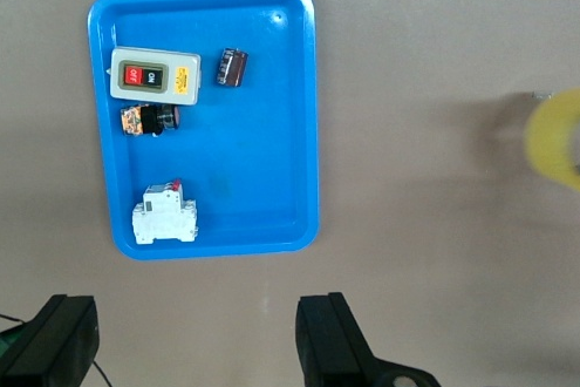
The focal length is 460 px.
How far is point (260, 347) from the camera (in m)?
0.649
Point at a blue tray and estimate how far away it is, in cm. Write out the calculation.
Position in the image: (241, 150)
Opposite edges: (100, 128), (315, 114)
Size in pixels = sqrt((315 - 100)**2 + (128 - 114)**2) = 215 px
Actual size ~ 25.9 cm
Distance = focal length * actual size / size in pixels = 460 * 25.9 / 215 = 55.4 cm
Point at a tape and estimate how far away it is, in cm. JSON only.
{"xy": [557, 117], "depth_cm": 48.7}
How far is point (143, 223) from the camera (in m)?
0.566
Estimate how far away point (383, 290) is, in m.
0.631
